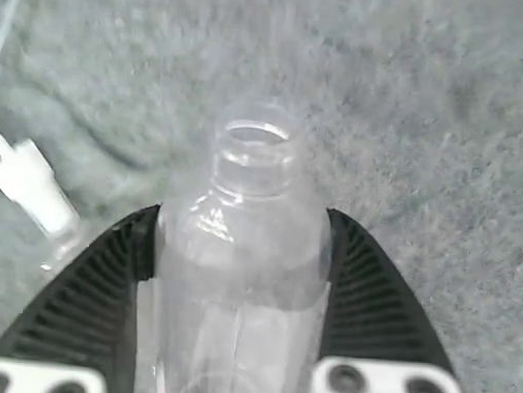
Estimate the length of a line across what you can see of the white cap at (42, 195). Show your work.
Physical size ≈ 4.8 cm
Edge pixels: (7, 155), (70, 228)
Size in pixels = √((70 - 7)² + (228 - 155)²) = 96 px
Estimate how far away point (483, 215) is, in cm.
24.2
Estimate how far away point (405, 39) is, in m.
0.218
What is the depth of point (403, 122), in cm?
22.8
